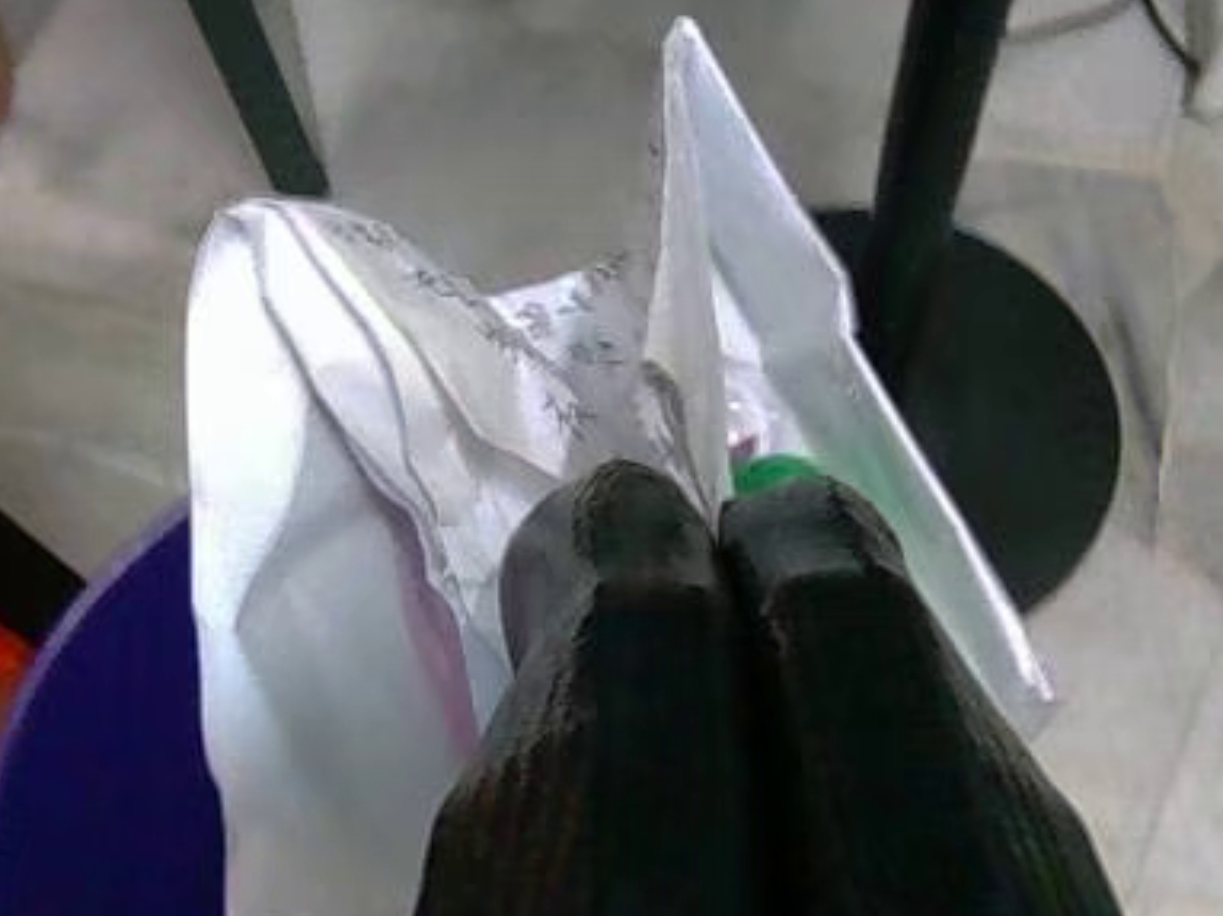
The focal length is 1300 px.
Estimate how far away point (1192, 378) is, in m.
0.759
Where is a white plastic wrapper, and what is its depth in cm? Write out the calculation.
Pixel: (387, 413)
Opposite edges: (194, 589), (869, 371)
Size in pixels = √((869 − 194)² + (589 − 371)²) = 709 px
True size ≈ 7.1 cm
Depth = focal length × true size / size in pixels = 1300 × 7.1 / 709 = 13.0 cm
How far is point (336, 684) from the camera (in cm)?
12.0
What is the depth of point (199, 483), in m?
0.122
